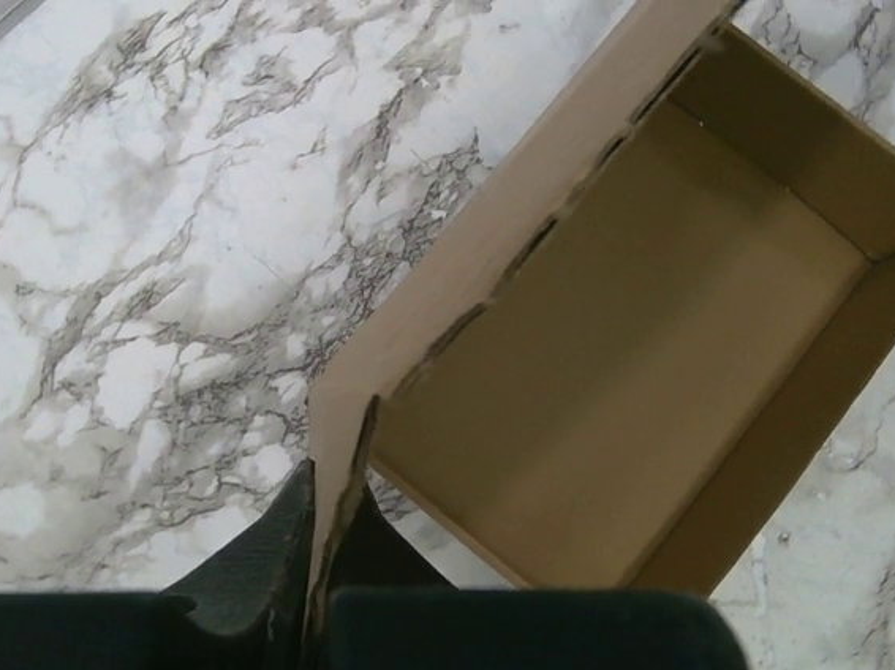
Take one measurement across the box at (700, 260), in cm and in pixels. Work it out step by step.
Physical size ≈ 26.8 cm
Opposite edges: (465, 542), (831, 103)
Size in the image = √((831 − 465)² + (542 − 103)²) = 572 px
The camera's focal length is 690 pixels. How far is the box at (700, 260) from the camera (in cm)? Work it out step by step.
Depth = focal length × physical size / size in the image = 690 × 26.8 / 572 = 32.3 cm
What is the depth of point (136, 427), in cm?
39.4
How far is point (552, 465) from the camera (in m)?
0.353
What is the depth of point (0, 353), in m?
0.414
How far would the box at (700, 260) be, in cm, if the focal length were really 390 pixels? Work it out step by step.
Depth = focal length × physical size / size in the image = 390 × 26.8 / 572 = 18.3 cm
